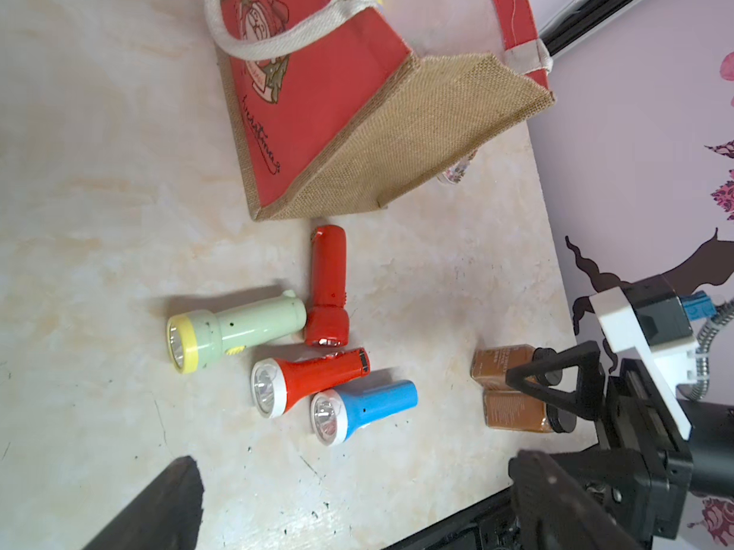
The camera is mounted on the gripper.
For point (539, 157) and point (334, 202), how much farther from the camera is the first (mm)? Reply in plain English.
The extra depth of point (539, 157) over point (334, 202) is 443 millimetres.
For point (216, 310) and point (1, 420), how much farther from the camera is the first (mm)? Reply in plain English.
The extra depth of point (216, 310) over point (1, 420) is 101 millimetres.
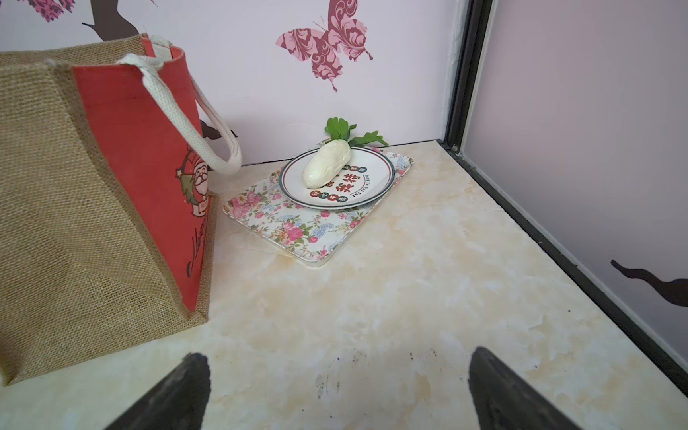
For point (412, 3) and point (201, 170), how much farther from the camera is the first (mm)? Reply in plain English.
The extra depth of point (412, 3) over point (201, 170) is 197 millimetres.
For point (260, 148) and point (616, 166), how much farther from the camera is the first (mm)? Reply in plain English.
The extra depth of point (260, 148) over point (616, 166) is 269 millimetres.
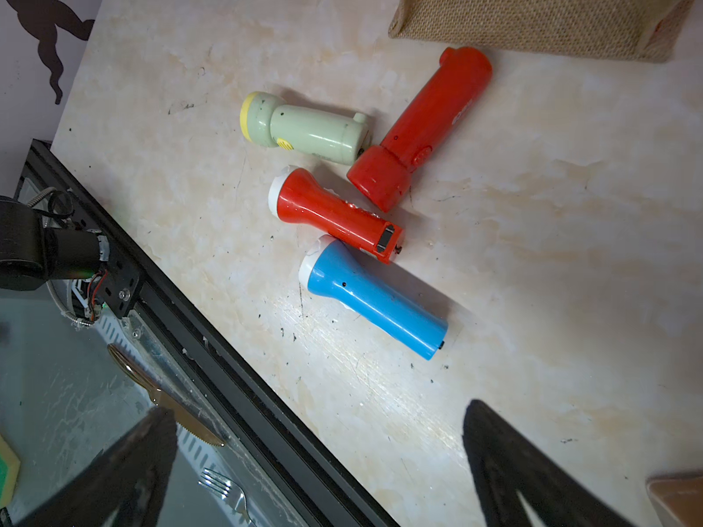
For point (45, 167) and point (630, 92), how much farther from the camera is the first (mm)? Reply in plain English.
The extra depth of point (45, 167) over point (630, 92) is 241 millimetres.
